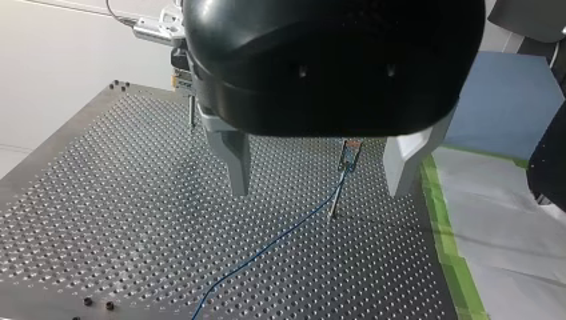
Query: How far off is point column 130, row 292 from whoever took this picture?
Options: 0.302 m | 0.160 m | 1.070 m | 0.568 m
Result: 0.568 m
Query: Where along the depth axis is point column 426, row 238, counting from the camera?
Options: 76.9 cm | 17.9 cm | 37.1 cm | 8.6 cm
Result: 76.9 cm
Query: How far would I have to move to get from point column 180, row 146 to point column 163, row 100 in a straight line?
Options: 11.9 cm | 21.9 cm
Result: 21.9 cm
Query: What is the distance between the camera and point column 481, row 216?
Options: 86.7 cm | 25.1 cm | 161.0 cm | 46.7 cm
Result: 86.7 cm
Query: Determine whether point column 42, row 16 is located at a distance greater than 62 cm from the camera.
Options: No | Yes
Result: Yes
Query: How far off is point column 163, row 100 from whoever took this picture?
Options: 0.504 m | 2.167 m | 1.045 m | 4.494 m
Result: 1.045 m
